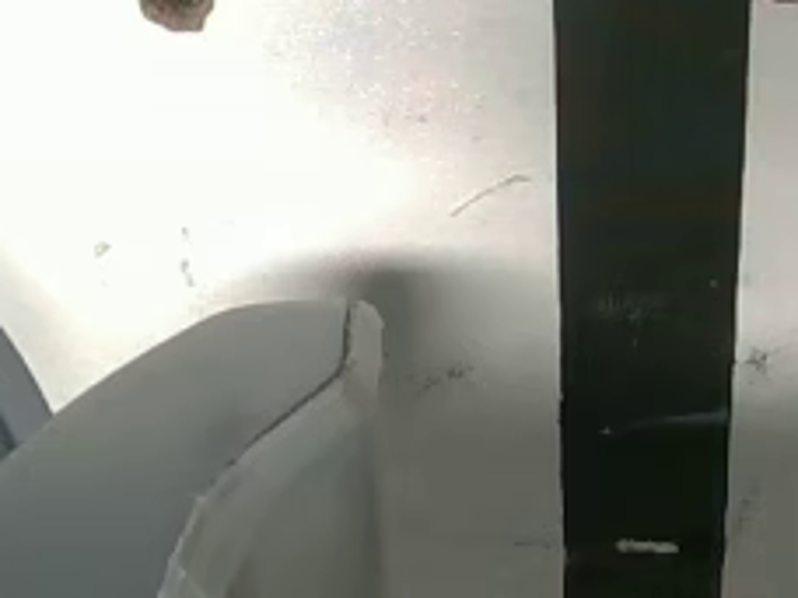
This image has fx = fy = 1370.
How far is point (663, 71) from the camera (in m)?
0.144
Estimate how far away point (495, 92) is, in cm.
14.8
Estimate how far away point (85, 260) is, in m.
0.166
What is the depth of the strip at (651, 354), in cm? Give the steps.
Physical size ≈ 2.0 cm
Opposite edges: (562, 351), (733, 358)
Size in pixels = √((733 - 562)² + (358 - 351)²) = 171 px
Distance from the camera = focal length × physical size / size in pixels = 1370 × 2.0 / 171 = 16.0 cm
